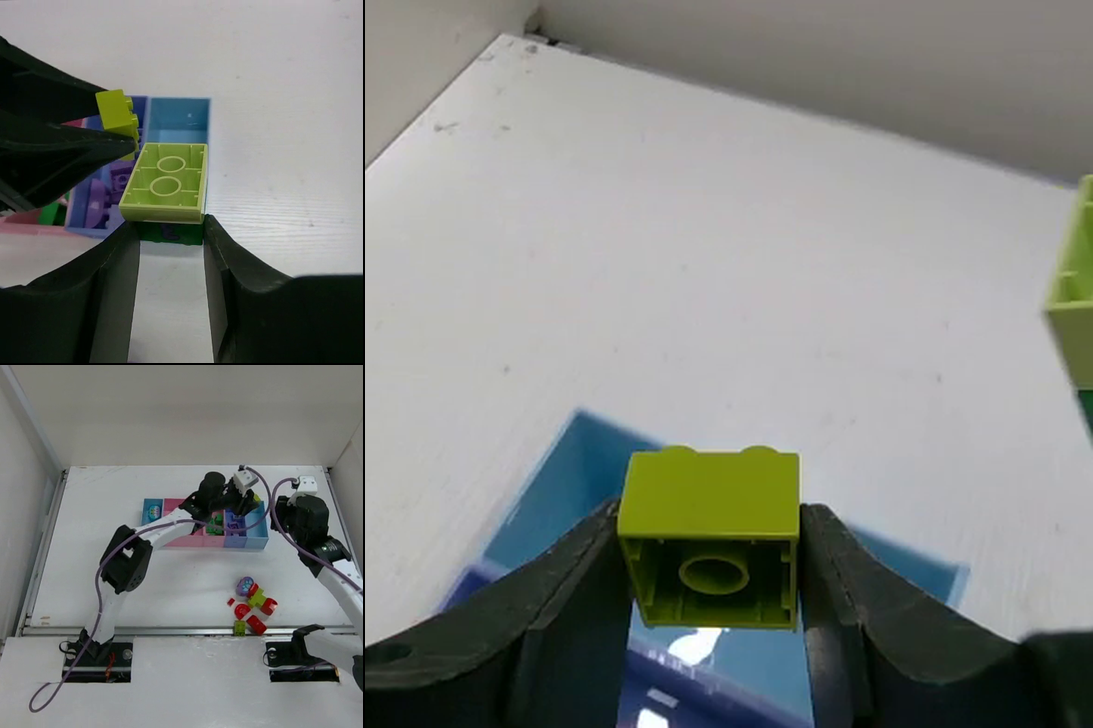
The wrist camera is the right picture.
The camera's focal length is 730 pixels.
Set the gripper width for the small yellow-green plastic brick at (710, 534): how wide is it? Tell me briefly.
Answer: Looks like 1.2 in.
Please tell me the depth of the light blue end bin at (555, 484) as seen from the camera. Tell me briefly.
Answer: Approximately 11.6 in.
